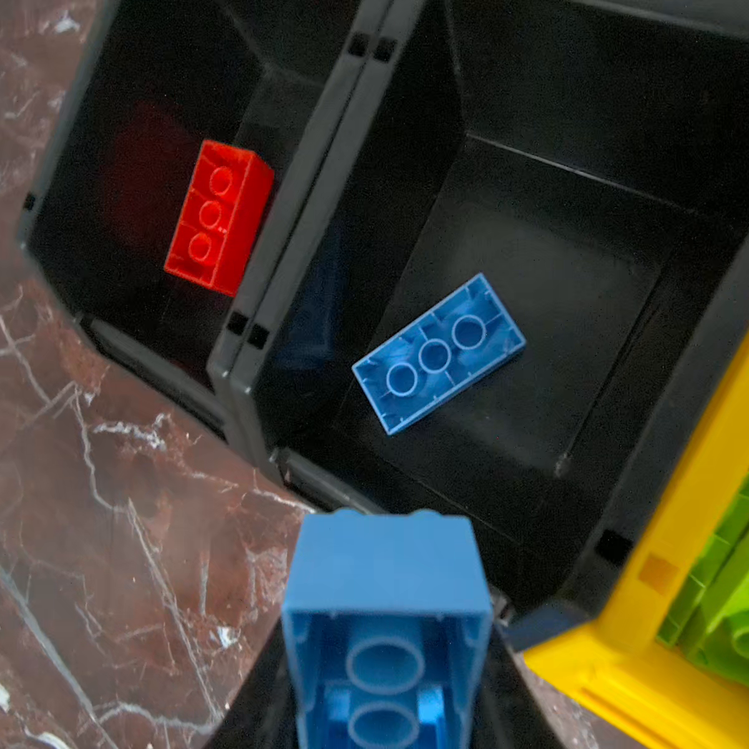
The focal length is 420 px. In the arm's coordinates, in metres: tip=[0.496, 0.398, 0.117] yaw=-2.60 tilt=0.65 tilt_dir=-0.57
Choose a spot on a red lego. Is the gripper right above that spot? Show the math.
Red lego: at (216, 216)
Spot straight below the gripper: (382, 616)
Offset right in the picture ≈ -0.112 m
Offset up in the picture ≈ 0.138 m
Picture right, in the arm's axes = (cos(yaw), sin(yaw)) = (cos(-2.60), sin(-2.60)) = (-0.857, -0.516)
Picture up, in the arm's axes = (-sin(yaw), cos(yaw)) = (0.516, -0.857)
Move = offset right × picture right + offset up × picture up = -0.112 × (-0.857, -0.516) + 0.138 × (0.516, -0.857) = (0.167, -0.060) m
New position = tip + move = (0.496, 0.398) + (0.167, -0.060) = (0.663, 0.338) m
Distance to move = √(0.167² + (-0.060)²) = 0.177 m
Lined up (within 0.02 m)? 0.177 ≥ 0.02, so no
